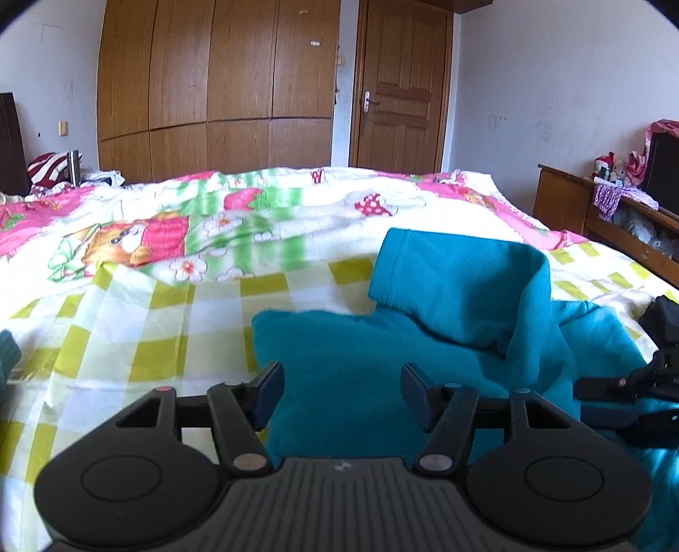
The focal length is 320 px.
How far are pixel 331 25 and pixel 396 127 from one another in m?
1.150

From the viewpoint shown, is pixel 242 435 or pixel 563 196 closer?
pixel 242 435

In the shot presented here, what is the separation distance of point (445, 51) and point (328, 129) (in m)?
1.540

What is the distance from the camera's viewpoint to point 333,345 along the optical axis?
0.699ft

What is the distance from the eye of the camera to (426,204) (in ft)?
1.727

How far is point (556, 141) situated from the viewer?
147.8cm

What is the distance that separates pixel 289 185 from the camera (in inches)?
33.52

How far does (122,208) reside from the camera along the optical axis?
23.09 inches

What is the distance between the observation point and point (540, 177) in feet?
4.051

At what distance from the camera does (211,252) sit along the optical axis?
40.2 cm

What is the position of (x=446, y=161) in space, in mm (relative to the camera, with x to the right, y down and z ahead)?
(1006, -1277, 2736)

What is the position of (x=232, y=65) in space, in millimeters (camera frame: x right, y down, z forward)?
(-679, -1433, 1510)

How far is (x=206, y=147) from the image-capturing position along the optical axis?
1.758 metres

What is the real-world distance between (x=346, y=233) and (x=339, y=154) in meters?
2.315

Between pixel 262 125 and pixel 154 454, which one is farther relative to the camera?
pixel 262 125

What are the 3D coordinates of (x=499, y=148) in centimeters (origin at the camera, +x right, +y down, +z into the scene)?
(121.3, -112.4, 203.0)

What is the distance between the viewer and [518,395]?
0.285 ft

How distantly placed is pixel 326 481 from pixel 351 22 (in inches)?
114.95

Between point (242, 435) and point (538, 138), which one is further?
point (538, 138)

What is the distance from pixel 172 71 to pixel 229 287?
1997 millimetres

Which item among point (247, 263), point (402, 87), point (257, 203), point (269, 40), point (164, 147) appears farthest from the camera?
point (402, 87)

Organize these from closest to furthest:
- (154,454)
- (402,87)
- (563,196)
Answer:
1. (154,454)
2. (563,196)
3. (402,87)

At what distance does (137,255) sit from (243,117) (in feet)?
5.676
